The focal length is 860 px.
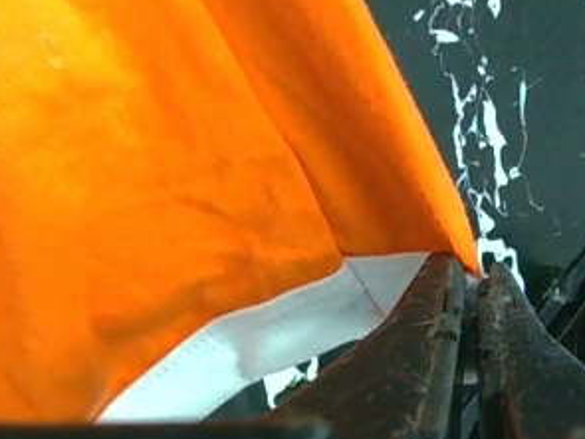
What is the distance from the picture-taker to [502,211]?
355mm

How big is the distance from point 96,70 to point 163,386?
0.086m

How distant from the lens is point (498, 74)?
34.3 centimetres

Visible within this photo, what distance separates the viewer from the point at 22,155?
0.740 feet

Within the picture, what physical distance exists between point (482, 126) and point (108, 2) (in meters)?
0.165

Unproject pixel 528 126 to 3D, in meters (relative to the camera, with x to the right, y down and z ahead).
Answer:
(0.102, -0.040, 0.359)

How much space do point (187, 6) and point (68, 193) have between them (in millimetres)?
57

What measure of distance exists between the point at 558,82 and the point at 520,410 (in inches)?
12.44

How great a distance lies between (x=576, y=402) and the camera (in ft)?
0.268

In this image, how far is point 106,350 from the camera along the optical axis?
9.48 inches

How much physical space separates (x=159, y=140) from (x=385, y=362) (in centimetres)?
15.9

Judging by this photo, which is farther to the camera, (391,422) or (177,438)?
(391,422)

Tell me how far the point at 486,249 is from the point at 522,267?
1.15 inches

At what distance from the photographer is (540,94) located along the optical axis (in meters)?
0.362

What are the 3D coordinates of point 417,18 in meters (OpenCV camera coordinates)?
(0.046, -0.073, 0.310)

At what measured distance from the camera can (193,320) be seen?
0.252 metres

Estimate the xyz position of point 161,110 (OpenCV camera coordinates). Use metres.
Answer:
(-0.034, -0.030, 0.243)

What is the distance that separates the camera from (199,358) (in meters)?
0.253

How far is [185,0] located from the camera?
0.238 metres
